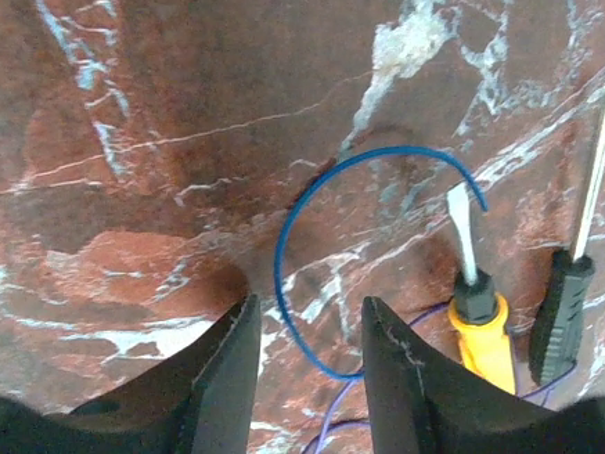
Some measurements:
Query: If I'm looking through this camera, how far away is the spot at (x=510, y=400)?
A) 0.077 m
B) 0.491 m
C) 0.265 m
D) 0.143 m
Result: A
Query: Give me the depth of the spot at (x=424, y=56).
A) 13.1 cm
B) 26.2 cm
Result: A
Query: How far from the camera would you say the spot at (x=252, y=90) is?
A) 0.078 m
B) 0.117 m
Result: B
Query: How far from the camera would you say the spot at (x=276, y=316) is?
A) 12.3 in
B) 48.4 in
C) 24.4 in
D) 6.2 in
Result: D
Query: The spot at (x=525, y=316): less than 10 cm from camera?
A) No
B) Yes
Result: A
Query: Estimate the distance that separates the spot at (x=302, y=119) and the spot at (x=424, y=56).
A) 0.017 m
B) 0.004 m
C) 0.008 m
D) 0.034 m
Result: D
